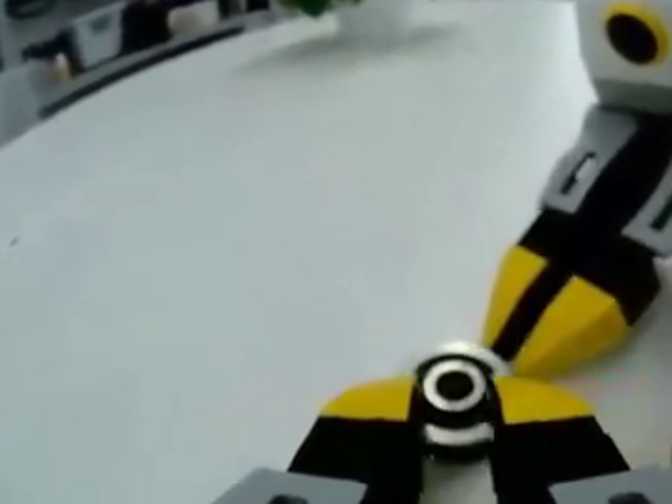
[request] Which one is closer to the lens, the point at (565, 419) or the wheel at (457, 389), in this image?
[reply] The point at (565, 419) is closer.
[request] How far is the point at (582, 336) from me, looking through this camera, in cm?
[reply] Close to 11.3 centimetres.
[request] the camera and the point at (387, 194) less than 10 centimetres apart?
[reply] No
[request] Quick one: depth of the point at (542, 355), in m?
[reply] Around 0.119 metres.
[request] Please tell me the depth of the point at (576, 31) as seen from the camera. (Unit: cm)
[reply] I'd say 63.2 centimetres.
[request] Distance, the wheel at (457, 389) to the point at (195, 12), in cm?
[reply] About 243.5 centimetres.
